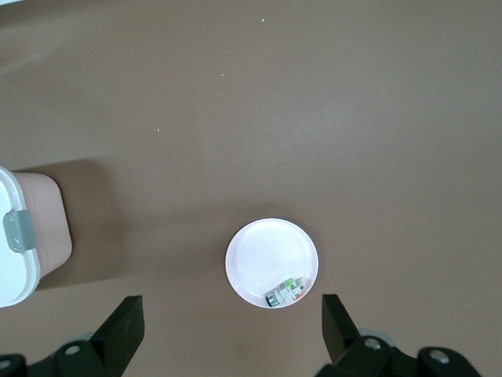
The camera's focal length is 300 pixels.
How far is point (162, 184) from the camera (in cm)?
61.6
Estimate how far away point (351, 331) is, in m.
0.11
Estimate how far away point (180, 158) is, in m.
0.61
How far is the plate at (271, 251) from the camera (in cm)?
59.7
